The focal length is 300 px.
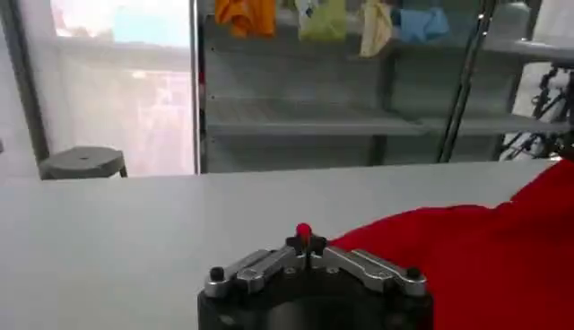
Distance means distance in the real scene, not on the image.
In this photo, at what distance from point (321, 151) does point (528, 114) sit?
1.509 meters

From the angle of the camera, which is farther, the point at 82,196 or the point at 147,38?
the point at 147,38

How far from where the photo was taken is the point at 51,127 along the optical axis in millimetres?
1354

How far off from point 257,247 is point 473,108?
190.6 centimetres

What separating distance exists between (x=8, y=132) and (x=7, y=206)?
137.1cm

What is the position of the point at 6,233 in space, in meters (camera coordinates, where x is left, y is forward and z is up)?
(0.284, 0.298, -0.065)

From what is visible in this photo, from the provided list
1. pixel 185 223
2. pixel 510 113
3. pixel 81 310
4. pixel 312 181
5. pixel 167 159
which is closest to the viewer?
pixel 81 310

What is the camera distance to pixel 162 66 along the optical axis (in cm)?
134.5

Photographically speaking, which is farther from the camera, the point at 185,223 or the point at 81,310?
the point at 185,223

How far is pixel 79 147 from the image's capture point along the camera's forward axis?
1320 millimetres

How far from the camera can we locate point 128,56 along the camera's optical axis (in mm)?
1304

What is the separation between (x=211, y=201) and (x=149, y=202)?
77mm

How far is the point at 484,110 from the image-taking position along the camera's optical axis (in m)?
1.776

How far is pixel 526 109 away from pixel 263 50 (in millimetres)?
1804

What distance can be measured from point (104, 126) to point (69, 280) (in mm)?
1375

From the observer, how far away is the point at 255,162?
56.69 inches

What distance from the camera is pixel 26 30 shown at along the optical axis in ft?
3.938

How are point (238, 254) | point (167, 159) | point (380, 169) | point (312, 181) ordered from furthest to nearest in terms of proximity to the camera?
point (167, 159) > point (380, 169) > point (312, 181) > point (238, 254)

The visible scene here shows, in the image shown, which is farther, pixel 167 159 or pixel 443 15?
pixel 167 159

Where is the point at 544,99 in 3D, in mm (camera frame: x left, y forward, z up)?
(-1650, 1886, 448)

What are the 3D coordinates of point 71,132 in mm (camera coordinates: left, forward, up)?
(1021, 1382, 172)

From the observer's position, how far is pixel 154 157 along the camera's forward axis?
4.927 ft

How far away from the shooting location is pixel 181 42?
132.3 centimetres
